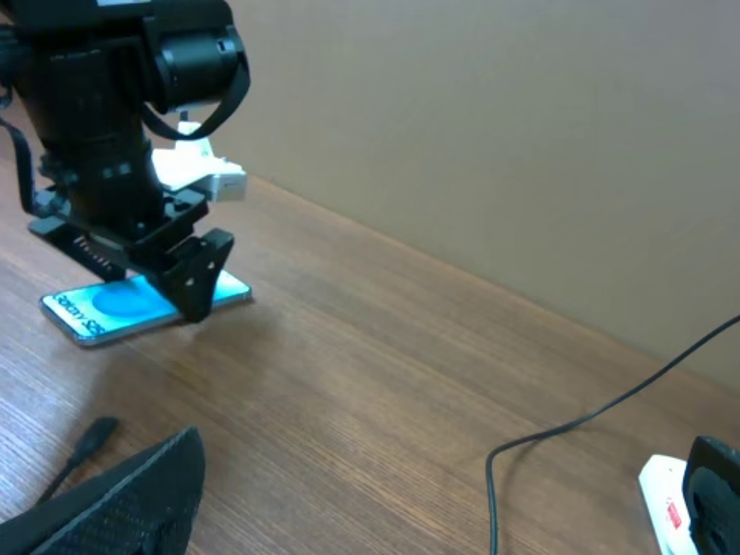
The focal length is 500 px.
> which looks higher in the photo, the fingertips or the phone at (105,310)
the phone at (105,310)
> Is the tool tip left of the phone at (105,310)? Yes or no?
no
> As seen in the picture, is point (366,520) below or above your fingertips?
below
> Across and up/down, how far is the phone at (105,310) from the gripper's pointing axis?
25.8 cm to the left and 10.8 cm down
